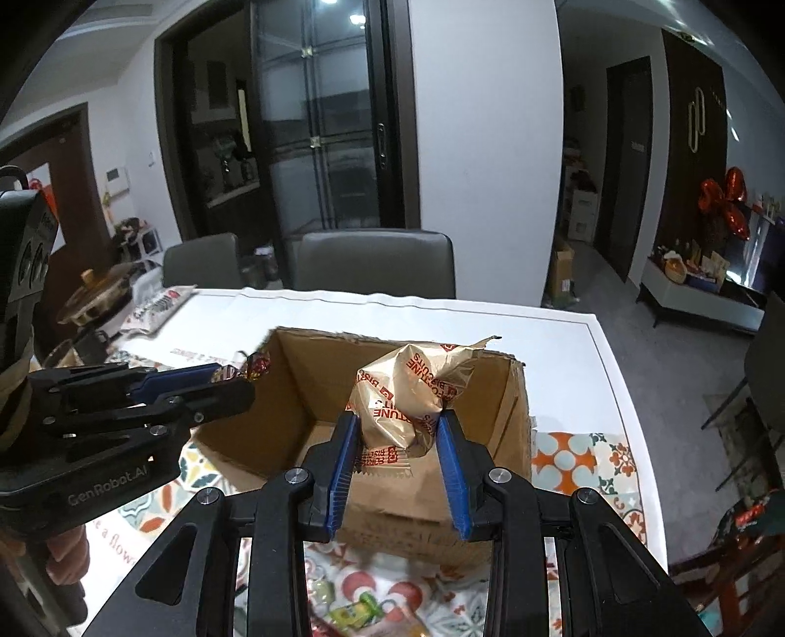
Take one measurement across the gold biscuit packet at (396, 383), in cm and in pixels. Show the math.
Actual size ≈ 3.2 cm
Endpoints: (367, 365), (440, 411)
Size in pixels = √((440 − 367)² + (411 − 365)²) = 86 px
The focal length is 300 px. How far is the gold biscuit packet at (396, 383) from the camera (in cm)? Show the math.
Depth = focal length × actual size / size in pixels = 300 × 3.2 / 86 = 11.2 cm
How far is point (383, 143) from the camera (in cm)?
112.9
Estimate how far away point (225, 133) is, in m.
2.084
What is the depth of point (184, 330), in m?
0.577
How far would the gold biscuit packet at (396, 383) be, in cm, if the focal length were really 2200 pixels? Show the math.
Depth = focal length × actual size / size in pixels = 2200 × 3.2 / 86 = 81.9 cm
